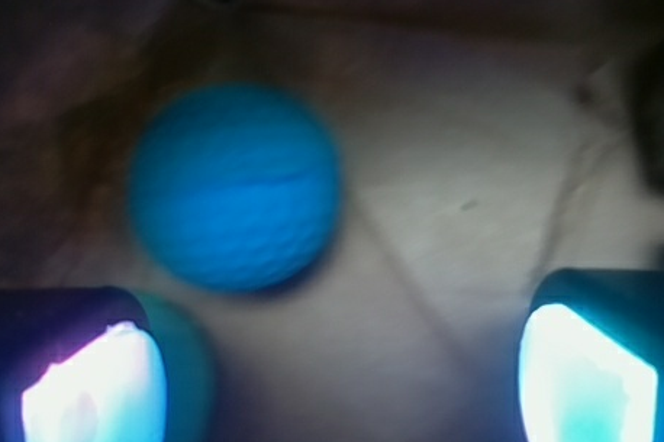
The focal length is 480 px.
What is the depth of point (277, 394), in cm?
10.1
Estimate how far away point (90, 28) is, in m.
0.10
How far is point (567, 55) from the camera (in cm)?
10.5
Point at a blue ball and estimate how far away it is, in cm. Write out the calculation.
Position in the image: (234, 177)
Edge pixels: (131, 187), (339, 187)
Span in the image = 339 - 131 = 208 px
Actual span: about 4.0 cm
Distance from the camera = focal length * actual span / span in the image = 480 * 4.0 / 208 = 9.2 cm
